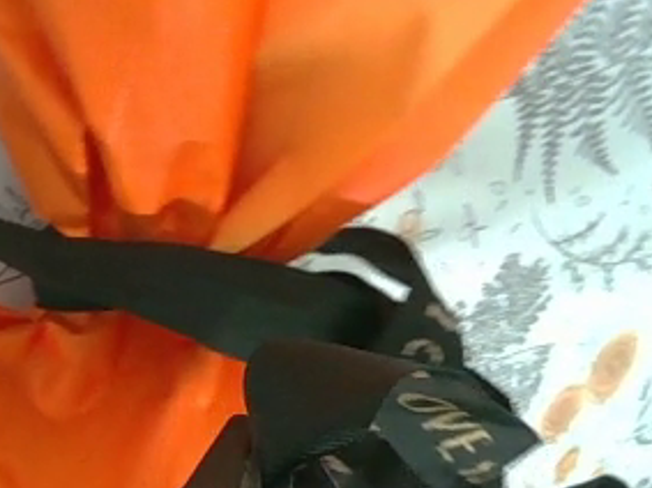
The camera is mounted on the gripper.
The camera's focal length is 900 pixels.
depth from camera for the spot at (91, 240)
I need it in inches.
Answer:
Approximately 7.1 inches.
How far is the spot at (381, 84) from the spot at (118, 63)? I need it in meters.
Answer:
Approximately 0.047 meters.
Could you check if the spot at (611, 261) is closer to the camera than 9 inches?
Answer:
No.
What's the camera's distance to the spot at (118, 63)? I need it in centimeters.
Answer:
Approximately 16.1 centimeters.
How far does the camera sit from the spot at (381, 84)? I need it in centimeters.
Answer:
Approximately 16.5 centimeters.
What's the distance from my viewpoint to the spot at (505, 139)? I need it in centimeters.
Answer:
Approximately 33.9 centimeters.
